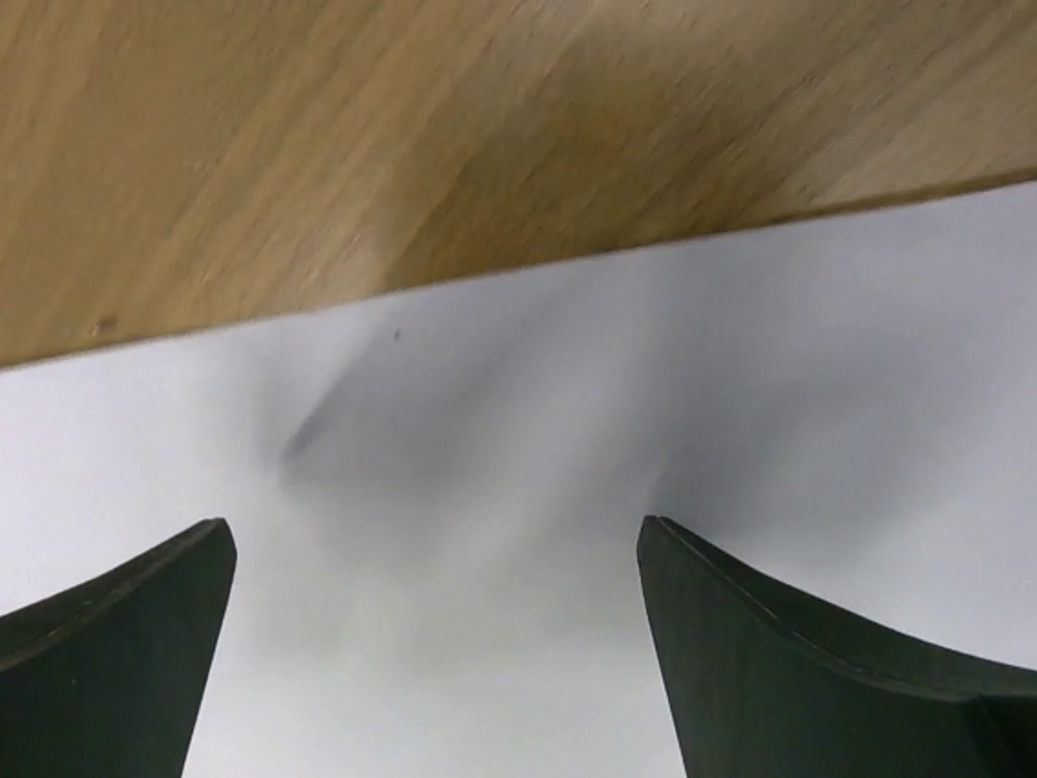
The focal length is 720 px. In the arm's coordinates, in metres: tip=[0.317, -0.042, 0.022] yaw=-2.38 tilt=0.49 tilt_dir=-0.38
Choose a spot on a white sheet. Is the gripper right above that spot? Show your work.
White sheet: pixel (433, 466)
Where the gripper would land: (446, 507)
Error right in the image ≈ -0.003 m
Error up in the image ≈ 0.010 m
Image right, in the arm's axes = (cos(yaw), sin(yaw)) = (cos(-2.38), sin(-2.38)) = (-0.724, -0.690)
Image up, in the arm's axes = (-sin(yaw), cos(yaw)) = (0.690, -0.724)
Move = error right × image right + error up × image up = -0.003 × (-0.724, -0.690) + 0.010 × (0.690, -0.724) = (0.009, -0.005) m
Goal = tip + move = (0.317, -0.042) + (0.009, -0.005) = (0.326, -0.047) m
Length of the move = √(0.009² + (-0.005)²) = 0.010 m
Lined up (within 0.02 m)? 0.010 < 0.02, so yes
